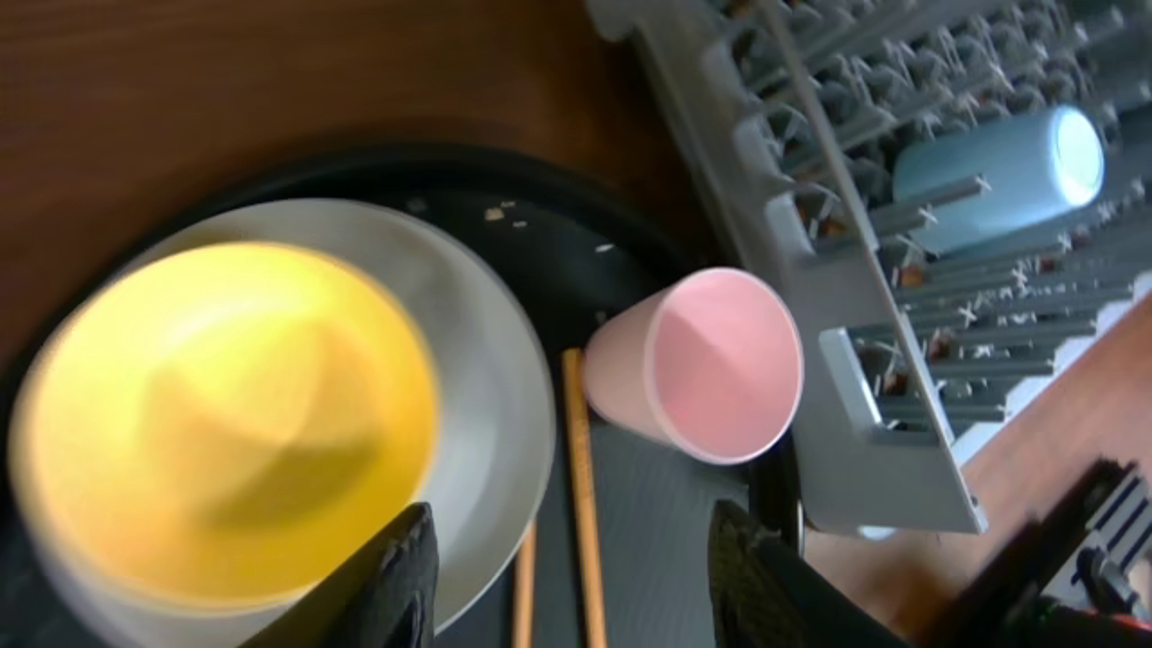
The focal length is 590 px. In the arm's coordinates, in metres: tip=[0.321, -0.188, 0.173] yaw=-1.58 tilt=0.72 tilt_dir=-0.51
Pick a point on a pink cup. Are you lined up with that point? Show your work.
Pink cup: pixel (693, 359)
Where the gripper would land if it went straight down: (435, 467)
Offset right in the image ~ 0.119 m
Offset up in the image ~ 0.046 m
Image right, in the arm's axes = (cos(yaw), sin(yaw)) = (cos(-1.58), sin(-1.58)) = (-0.009, -1.000)
Image up, in the arm's axes = (-sin(yaw), cos(yaw)) = (1.000, -0.009)
Move = offset right * image right + offset up * image up = 0.119 * (-0.009, -1.000) + 0.046 * (1.000, -0.009) = (0.045, -0.119) m
New position = tip + move = (0.321, -0.188) + (0.045, -0.119) = (0.366, -0.307) m
Distance to move = sqrt(0.045**2 + (-0.119)**2) = 0.127 m
Lined up (within 0.02 m)? 0.127 >= 0.02, so no
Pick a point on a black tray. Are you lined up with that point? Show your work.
Black tray: pixel (573, 251)
Where the gripper would land if it went straight down: (435, 467)
Offset right in the image ~ 0.074 m
Offset up in the image ~ 0.104 m
Image right, in the arm's axes = (cos(yaw), sin(yaw)) = (cos(-1.58), sin(-1.58)) = (-0.009, -1.000)
Image up, in the arm's axes = (-sin(yaw), cos(yaw)) = (1.000, -0.009)
Move = offset right * image right + offset up * image up = 0.074 * (-0.009, -1.000) + 0.104 * (1.000, -0.009) = (0.103, -0.075) m
New position = tip + move = (0.321, -0.188) + (0.103, -0.075) = (0.424, -0.263) m
Distance to move = sqrt(0.103**2 + (-0.075)**2) = 0.127 m
Lined up (within 0.02 m)? 0.127 >= 0.02, so no
